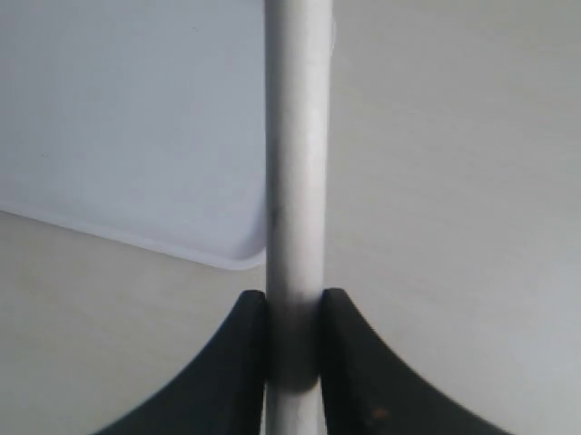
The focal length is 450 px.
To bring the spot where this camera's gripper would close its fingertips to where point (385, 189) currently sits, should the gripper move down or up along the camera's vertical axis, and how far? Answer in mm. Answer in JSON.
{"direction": "up", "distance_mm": 41}

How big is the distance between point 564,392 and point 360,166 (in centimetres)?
20.6

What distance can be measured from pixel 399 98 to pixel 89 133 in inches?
8.29

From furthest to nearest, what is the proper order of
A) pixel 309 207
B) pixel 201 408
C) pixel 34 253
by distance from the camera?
pixel 34 253 → pixel 309 207 → pixel 201 408

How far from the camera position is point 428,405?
0.068 meters

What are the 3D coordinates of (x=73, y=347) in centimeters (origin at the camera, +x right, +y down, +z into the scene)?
(-14.1, 9.6, 29.4)

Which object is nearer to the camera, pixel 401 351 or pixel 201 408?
pixel 201 408

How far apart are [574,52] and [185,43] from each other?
269mm

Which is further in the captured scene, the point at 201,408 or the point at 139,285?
the point at 139,285

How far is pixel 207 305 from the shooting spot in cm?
29.8

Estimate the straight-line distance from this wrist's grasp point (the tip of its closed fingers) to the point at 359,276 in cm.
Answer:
19.0

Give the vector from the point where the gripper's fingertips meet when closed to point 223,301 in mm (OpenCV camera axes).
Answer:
(-45, 33, 179)

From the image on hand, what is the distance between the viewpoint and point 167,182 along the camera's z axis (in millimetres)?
300

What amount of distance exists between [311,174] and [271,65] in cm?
2.4

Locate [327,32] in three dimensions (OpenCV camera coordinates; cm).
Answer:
(0.8, -3.5, 9.4)

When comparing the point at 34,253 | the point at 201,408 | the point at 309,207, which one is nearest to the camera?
the point at 201,408

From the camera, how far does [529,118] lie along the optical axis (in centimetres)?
31.2

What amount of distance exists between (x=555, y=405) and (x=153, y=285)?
11.06 inches

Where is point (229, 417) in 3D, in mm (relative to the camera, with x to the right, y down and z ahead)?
(-9, 31, 64)

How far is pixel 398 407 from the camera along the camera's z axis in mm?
67

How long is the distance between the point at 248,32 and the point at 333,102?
7.5cm

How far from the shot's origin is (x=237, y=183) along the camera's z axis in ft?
0.991

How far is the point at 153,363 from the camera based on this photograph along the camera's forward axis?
29.5 centimetres

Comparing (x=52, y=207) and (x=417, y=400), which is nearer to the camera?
(x=417, y=400)

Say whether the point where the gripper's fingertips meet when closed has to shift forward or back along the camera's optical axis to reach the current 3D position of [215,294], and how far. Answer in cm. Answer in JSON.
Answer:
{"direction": "forward", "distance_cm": 17.9}

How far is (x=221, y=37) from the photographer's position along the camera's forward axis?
1.002 feet

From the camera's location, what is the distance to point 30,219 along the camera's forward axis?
296 millimetres
